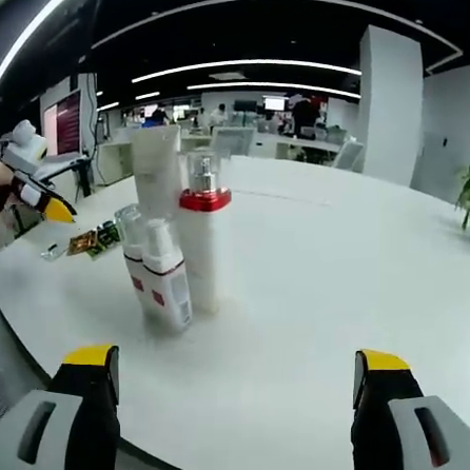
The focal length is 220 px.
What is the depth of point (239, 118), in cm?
436.5
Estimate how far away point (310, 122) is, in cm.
360.1
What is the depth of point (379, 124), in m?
1.943
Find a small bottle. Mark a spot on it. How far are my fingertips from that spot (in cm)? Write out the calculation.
Where the fingertips would meet: at (246, 338), depth ≈ 12.8 cm
Small bottle: at (162, 254), depth ≈ 16.2 cm
Forward = object depth − fingertip depth = 16.2 − 12.8 = 3.4 cm
Right of the fingertips ≈ -6.0 cm
Down from the fingertips ≈ -5.0 cm
Total distance = √(forward² + right² + down²) = √(3.4² + (-6.0)² + (-5.0)²) = 8.5 cm
